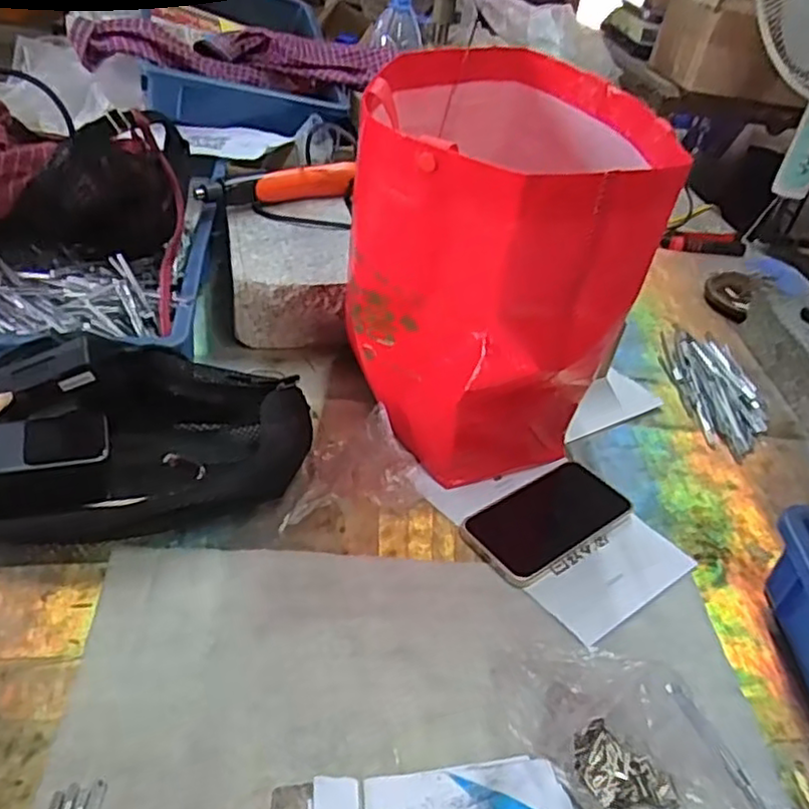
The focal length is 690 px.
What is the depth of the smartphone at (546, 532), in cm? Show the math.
Opposite edges: (484, 559), (606, 483)
True size across the line of sight ~ 12.0 cm
Apparent size = sqrt((606 - 484)**2 + (559 - 483)**2) = 144 px
Depth = focal length * true size / apparent size = 690 * 12.0 / 144 = 57.5 cm
